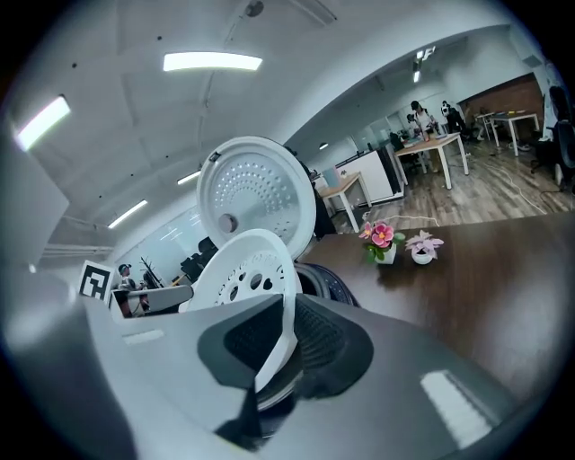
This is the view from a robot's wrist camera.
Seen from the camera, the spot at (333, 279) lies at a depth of 178 mm.
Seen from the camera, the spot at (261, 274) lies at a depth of 165 mm.
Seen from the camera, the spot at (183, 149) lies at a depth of 2934 mm.
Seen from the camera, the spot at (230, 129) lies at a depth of 3357 mm.
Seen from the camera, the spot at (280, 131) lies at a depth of 2829 mm.
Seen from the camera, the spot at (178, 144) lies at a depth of 2627 mm.
